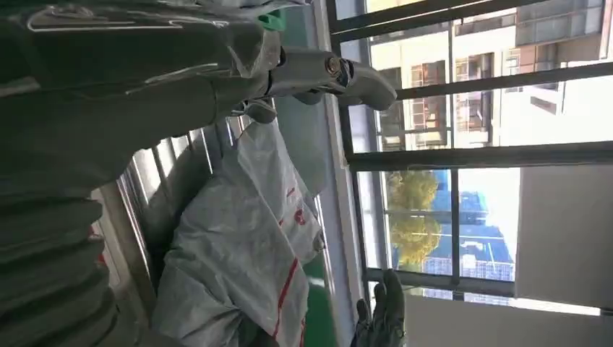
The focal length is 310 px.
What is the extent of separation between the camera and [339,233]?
2659 millimetres

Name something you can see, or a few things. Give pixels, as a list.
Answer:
- parcel (246,239)
